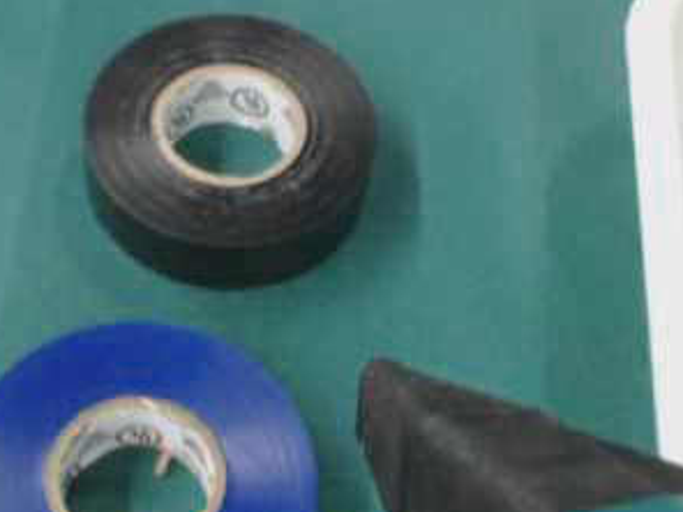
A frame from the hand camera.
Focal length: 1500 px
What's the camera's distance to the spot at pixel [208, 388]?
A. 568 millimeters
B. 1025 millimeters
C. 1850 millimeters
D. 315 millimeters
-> D. 315 millimeters
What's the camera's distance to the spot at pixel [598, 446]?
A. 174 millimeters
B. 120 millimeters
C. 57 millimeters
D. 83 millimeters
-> B. 120 millimeters
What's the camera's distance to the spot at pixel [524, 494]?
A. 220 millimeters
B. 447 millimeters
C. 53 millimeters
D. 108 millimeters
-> D. 108 millimeters
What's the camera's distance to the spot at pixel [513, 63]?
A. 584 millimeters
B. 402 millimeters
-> B. 402 millimeters
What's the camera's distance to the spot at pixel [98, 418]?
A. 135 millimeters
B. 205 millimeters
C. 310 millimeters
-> C. 310 millimeters
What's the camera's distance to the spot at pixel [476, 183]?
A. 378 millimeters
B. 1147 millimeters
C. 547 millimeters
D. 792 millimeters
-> A. 378 millimeters
